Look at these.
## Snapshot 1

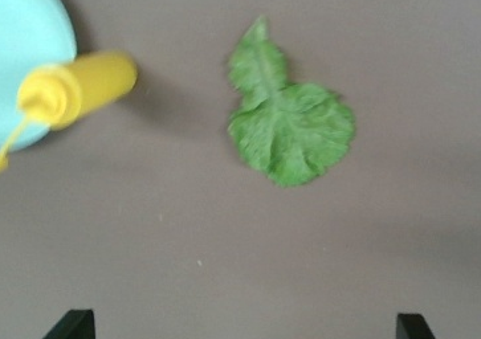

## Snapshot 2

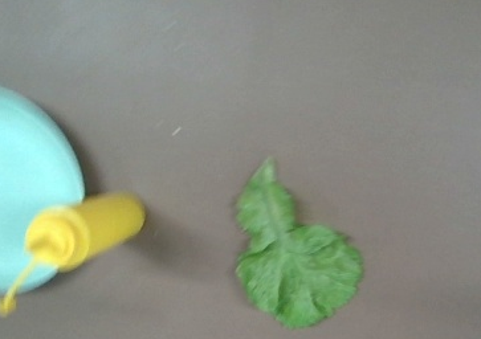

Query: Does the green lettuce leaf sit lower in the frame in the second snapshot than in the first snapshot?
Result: yes
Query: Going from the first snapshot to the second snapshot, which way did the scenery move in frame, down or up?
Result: down
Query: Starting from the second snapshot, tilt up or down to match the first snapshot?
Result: down
